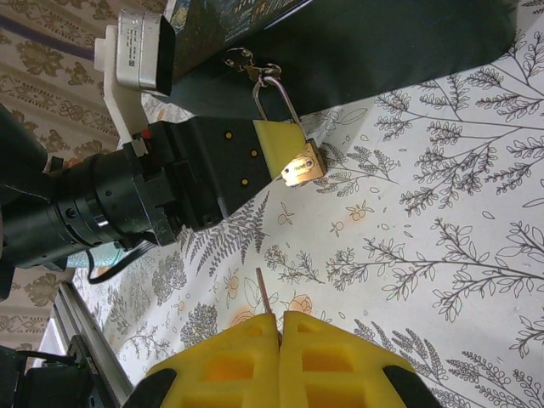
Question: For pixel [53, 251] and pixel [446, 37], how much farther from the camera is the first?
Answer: 3.8 centimetres.

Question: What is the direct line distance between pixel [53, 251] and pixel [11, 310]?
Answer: 59.2 centimetres.

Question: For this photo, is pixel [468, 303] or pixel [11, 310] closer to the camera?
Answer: Pixel [468, 303].

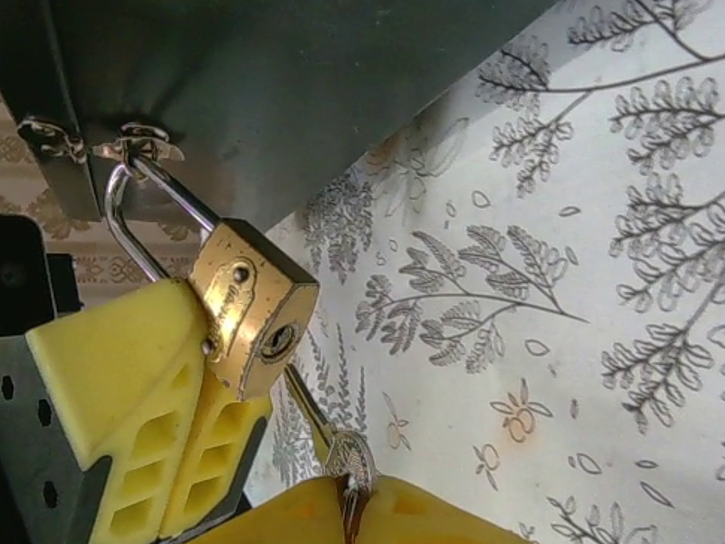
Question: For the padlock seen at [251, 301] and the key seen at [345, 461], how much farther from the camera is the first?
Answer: 2.5 centimetres.

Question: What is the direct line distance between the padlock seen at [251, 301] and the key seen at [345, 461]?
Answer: 3.9 centimetres.

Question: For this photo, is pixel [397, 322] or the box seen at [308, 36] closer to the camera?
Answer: The box seen at [308, 36].

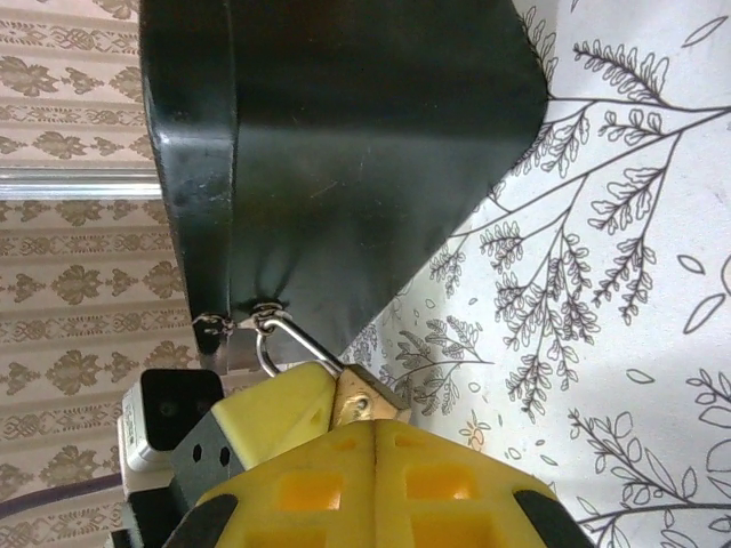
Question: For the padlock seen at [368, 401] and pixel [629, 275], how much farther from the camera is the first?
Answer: 5.6 centimetres.

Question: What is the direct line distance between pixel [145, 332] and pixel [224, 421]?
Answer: 66.5 centimetres.

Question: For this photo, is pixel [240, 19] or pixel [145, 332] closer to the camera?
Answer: Pixel [240, 19].

